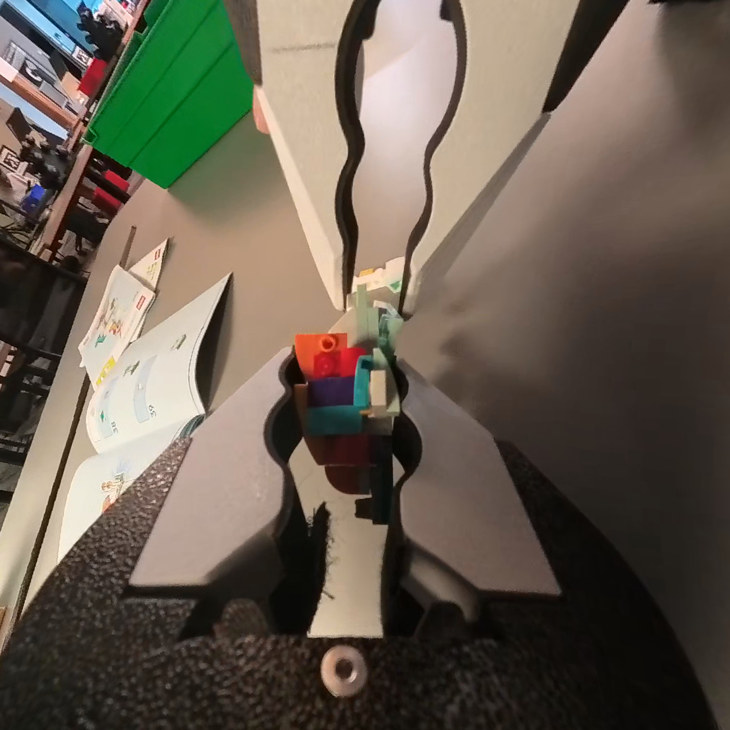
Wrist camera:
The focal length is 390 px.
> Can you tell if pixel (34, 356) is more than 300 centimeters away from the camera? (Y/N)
N.
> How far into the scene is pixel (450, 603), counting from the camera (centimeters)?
Approx. 5.8 centimeters.
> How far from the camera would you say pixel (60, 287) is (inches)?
Approx. 74.7 inches.
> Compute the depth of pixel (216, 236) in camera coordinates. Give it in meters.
Approx. 0.366 meters.
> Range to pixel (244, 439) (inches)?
Approx. 3.6 inches.
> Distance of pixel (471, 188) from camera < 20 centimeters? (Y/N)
Y.
